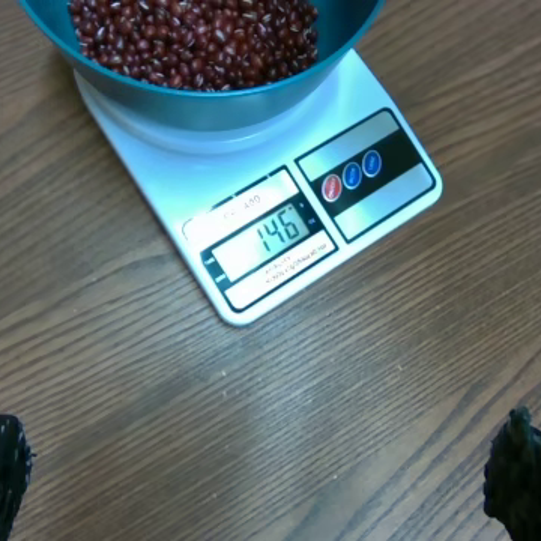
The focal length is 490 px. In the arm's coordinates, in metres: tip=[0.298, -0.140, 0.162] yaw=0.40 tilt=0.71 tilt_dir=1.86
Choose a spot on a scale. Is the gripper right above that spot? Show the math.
Scale: at (161, 179)
Going straight down, the gripper lands at: (235, 414)
Error right in the picture ≈ -0.043 m
Error up in the picture ≈ 0.121 m
Picture right, in the arm's axes = (cos(yaw), sin(yaw)) = (cos(0.40), sin(0.40)) = (0.921, 0.389)
Picture up, in the arm's axes = (-sin(yaw), cos(yaw)) = (-0.389, 0.921)
Move = error right * picture right + error up * picture up = -0.043 * (0.921, 0.389) + 0.121 * (-0.389, 0.921) = (-0.087, 0.095) m
New position = tip + move = (0.298, -0.140) + (-0.087, 0.095) = (0.211, -0.045) m
Length of the move = sqrt((-0.087)^2 + 0.095^2) = 0.129 m
Lined up (within 0.02 m)? 0.129 >= 0.02, so no
